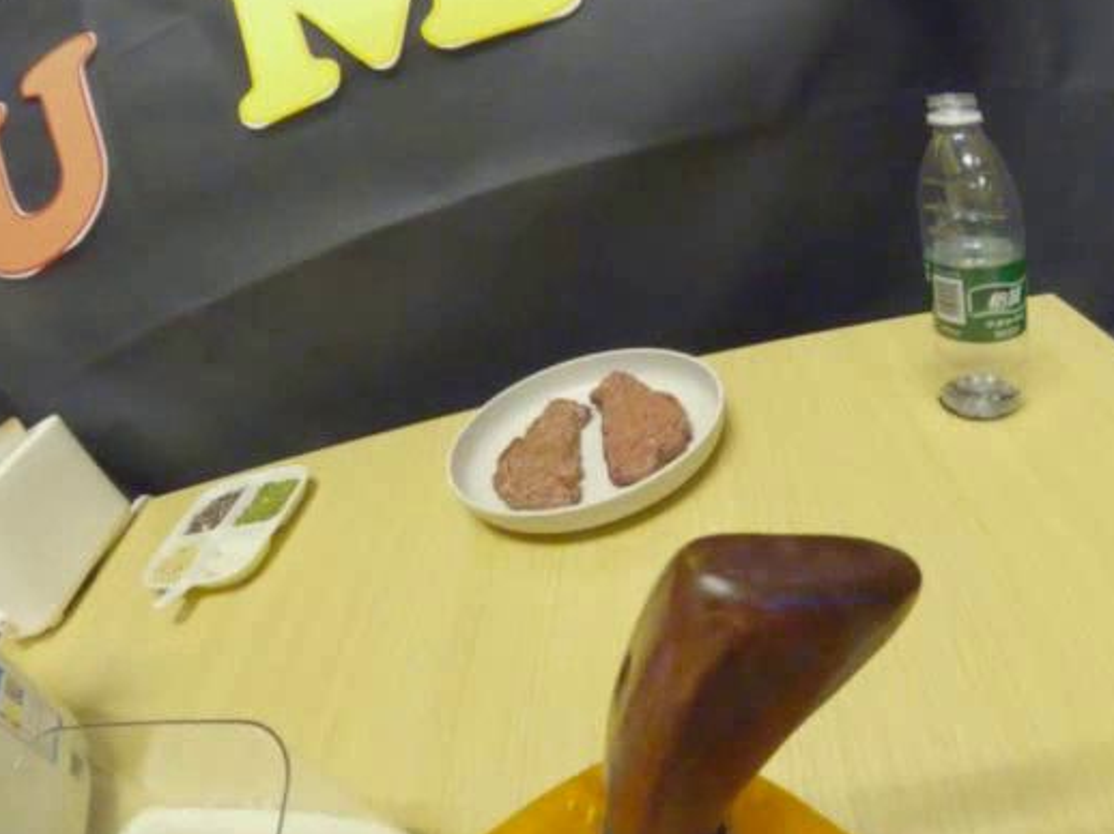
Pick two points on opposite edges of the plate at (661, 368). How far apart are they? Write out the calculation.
True size ≈ 20.5 cm
Edges: (453, 486), (722, 397)
Apparent size = √((722 - 453)² + (486 - 397)²) = 283 px
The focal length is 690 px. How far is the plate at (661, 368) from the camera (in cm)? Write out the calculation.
Distance from the camera = focal length × true size / apparent size = 690 × 20.5 / 283 = 50.0 cm
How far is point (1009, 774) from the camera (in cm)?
22.0
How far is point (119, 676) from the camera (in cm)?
42.1
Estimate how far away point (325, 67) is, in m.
0.485
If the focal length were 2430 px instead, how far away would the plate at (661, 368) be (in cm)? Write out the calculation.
Distance from the camera = focal length × true size / apparent size = 2430 × 20.5 / 283 = 176.0 cm
